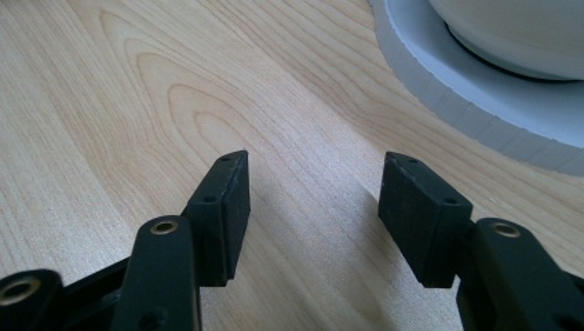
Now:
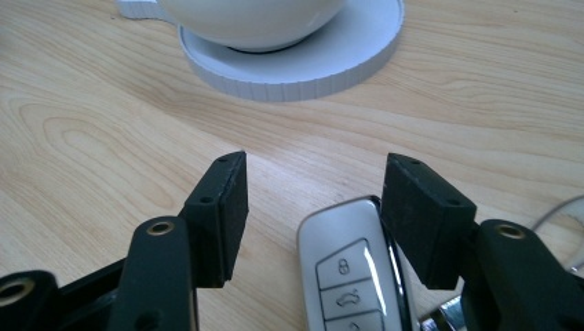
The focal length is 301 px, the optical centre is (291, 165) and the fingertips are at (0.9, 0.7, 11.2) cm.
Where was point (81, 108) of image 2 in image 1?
[224, 81]
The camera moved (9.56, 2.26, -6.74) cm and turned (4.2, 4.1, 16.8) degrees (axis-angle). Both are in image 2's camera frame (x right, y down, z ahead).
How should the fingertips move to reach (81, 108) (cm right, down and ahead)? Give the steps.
Same point in image 1: (224, 81)
Lens distortion: small
With the camera's turn undone = (224, 81) rotated by (-4.2, -4.1, -16.8) degrees = (184, 129)
Disparity in x = 184 - 81 = 103 px
Pixels from centre = 184 - 291 = -107 px
Depth = (focal length * move right - pixels from centre * move ahead) / disparity = (301 * 9.56 - (-107) * (-6.74)) / 103 = (2877.56 - 721.18) / 103 = 2156.38 / 103 = 20.9 cm
Right of the camera = (x - centre x) * depth / focal length = (81 - 291) * 20.9 / 301 = -14.6 cm
Down from the camera = (y - centre y) * depth / focal length = (108 - 165) * 20.9 / 301 = -4.0 cm
From the fingertips = (right, down, depth) - fingertips = (-14.6, -4.0, 20.9) - (0.9, 0.7, 11.2) = (-15.5, -4.7, 9.7) cm
Is that point where the fingertips would close? no
